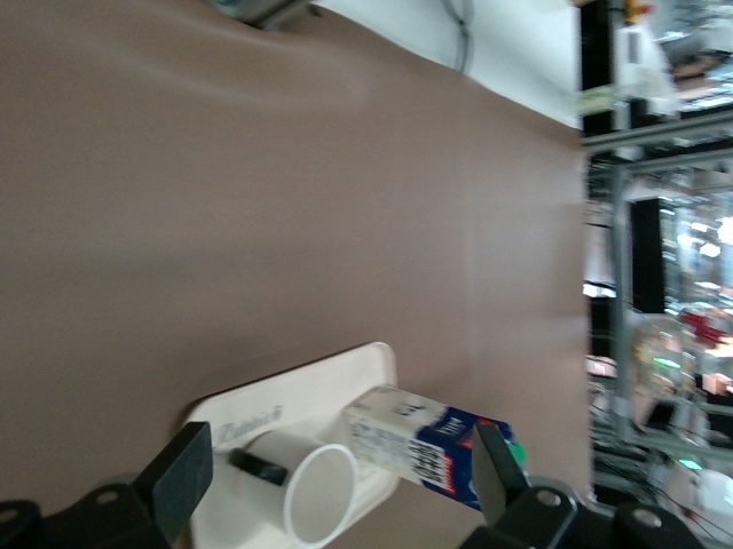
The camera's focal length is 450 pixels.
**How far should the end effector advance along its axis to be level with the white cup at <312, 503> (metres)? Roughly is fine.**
approx. 0.27 metres

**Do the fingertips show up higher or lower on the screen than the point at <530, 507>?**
higher

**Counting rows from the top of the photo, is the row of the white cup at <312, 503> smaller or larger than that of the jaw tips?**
larger

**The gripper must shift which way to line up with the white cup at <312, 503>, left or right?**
left

